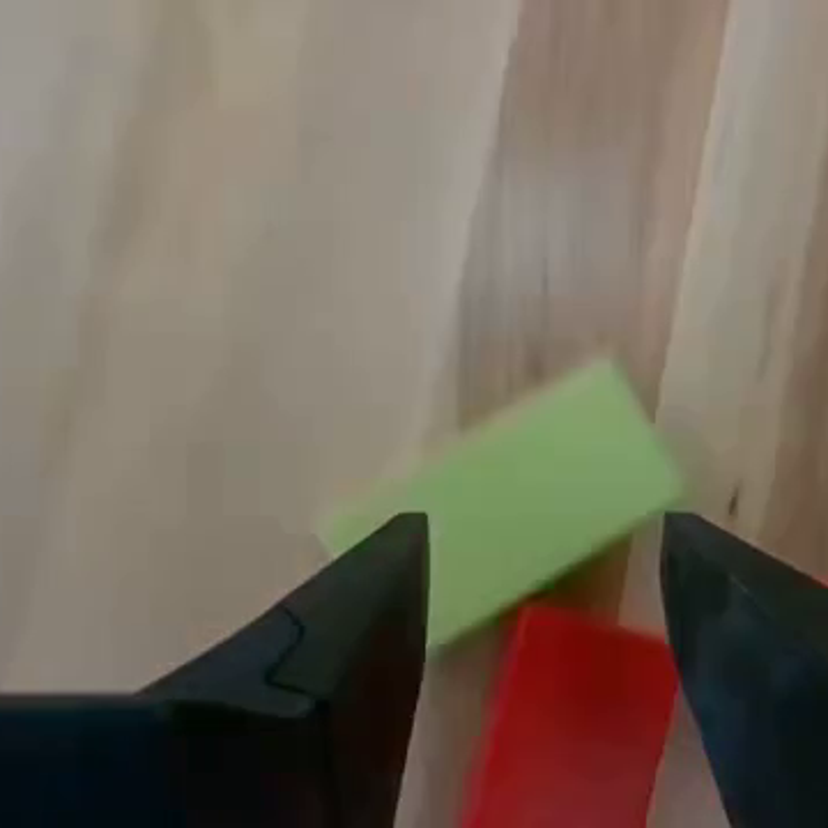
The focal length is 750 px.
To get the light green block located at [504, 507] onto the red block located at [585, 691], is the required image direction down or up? down
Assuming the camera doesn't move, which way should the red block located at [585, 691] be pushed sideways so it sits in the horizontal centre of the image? left
